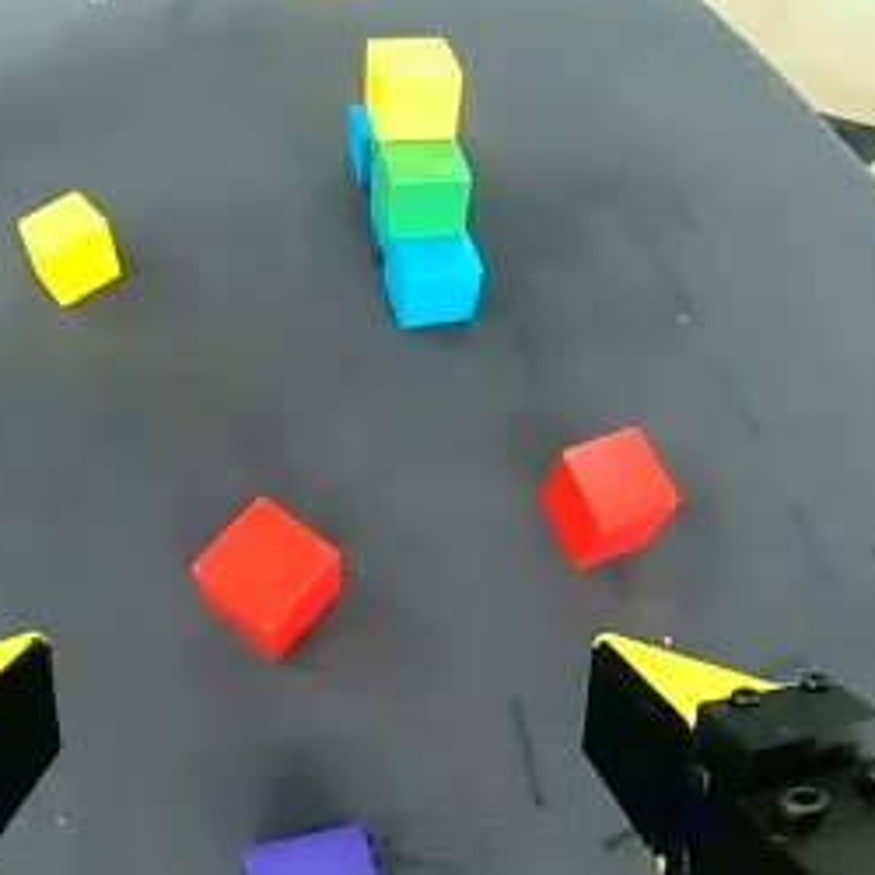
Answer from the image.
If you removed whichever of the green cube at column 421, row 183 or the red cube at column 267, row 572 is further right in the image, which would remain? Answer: the red cube
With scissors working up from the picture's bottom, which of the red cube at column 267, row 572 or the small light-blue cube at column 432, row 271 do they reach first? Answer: the red cube
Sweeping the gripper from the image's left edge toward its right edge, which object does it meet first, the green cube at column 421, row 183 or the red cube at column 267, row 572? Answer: the red cube
